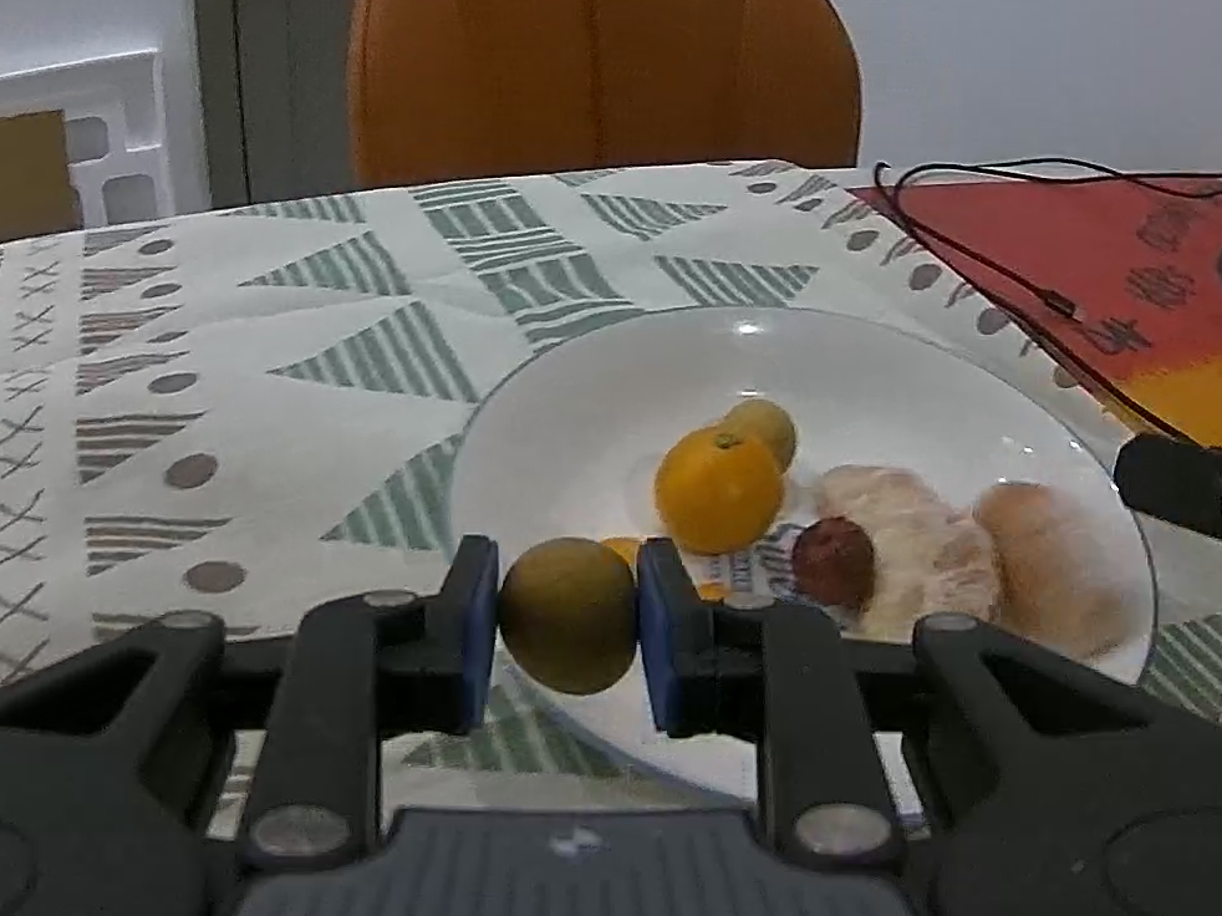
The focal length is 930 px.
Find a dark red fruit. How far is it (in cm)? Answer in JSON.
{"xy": [835, 559], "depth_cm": 24.9}
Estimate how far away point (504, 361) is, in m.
0.357
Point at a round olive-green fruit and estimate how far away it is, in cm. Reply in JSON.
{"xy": [569, 616], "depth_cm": 12.8}
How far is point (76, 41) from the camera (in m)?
1.395
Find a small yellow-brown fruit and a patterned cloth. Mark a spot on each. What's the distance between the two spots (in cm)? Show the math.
Small yellow-brown fruit: at (764, 428), depth ≈ 29.0 cm
Patterned cloth: at (23, 407), depth ≈ 30.8 cm
Offset in the image plane ≈ 27.0 cm
Depth offset = 30.8 − 29.0 = 1.8 cm
Straight-line distance = √(offset in the image plane² + depth offset²) = √(27.0² + 1.8²) = 27.1 cm
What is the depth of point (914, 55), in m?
1.137
